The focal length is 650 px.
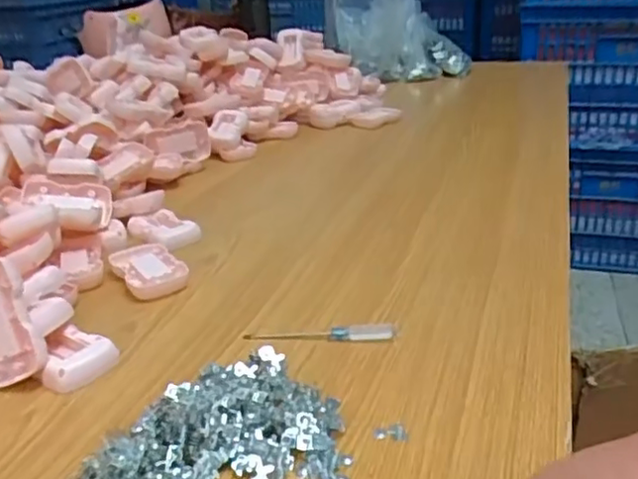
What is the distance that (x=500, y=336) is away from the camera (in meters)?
0.499

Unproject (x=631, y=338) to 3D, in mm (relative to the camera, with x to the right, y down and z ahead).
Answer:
(907, 289, 1896)

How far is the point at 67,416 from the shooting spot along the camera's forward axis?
0.443 meters

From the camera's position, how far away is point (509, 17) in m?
2.426

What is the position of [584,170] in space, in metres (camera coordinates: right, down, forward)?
(0.812, -0.211, 2.002)

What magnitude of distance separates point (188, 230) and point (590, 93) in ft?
4.924

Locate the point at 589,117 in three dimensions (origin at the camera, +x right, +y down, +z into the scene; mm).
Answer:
(784, -354, 1889)

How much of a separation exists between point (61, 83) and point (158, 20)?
60.5cm

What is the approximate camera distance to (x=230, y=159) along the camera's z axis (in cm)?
97.2

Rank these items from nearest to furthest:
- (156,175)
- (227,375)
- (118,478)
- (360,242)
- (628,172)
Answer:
1. (118,478)
2. (227,375)
3. (360,242)
4. (156,175)
5. (628,172)

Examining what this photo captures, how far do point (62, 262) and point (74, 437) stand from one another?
27.9 cm

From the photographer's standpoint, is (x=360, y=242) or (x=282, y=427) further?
(x=360, y=242)

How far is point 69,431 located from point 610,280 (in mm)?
2075

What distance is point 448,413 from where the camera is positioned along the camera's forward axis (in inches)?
16.84

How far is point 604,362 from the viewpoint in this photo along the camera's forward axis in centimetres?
101.1

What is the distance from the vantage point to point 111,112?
903mm

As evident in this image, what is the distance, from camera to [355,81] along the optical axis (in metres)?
1.206

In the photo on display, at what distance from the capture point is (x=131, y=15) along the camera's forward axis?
58.51 inches

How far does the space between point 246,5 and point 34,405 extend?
4.282 feet

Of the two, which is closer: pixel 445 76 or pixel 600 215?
pixel 445 76

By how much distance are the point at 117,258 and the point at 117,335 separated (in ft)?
0.395

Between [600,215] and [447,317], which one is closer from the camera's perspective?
[447,317]

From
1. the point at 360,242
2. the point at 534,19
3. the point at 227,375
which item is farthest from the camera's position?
the point at 534,19
